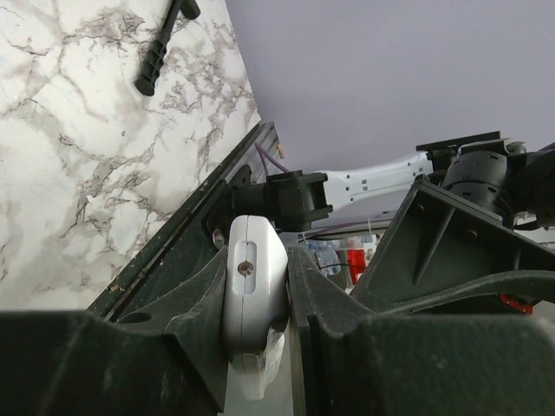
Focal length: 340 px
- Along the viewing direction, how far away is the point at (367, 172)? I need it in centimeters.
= 51.1
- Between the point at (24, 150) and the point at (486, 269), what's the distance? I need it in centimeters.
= 31.2
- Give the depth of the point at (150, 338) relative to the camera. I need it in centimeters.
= 4.6
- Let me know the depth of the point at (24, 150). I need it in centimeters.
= 24.6
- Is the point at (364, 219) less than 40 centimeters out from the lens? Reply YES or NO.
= NO.
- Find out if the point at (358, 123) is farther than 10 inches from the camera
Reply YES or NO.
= YES.
